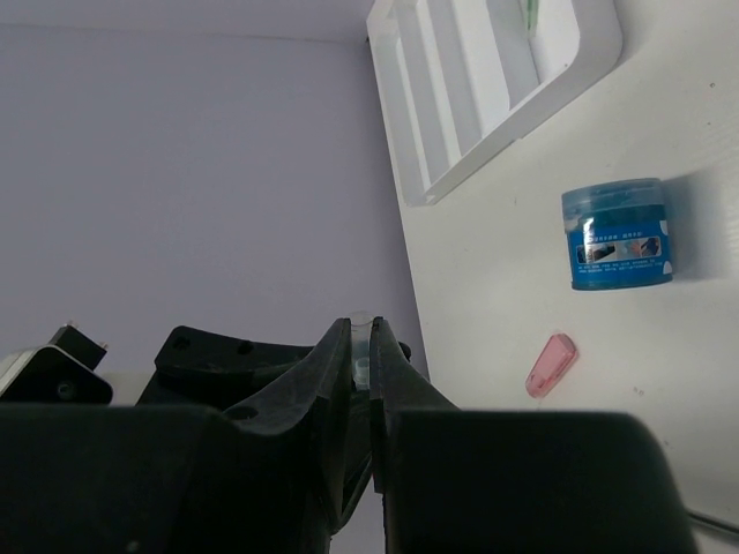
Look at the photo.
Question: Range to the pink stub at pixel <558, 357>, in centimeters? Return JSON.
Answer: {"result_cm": 42}

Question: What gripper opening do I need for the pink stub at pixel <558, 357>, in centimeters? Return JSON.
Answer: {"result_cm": 3}

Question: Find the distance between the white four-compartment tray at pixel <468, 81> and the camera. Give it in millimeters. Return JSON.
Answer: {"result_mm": 509}

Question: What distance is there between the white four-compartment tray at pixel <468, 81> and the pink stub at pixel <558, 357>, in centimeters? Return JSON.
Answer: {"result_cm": 31}

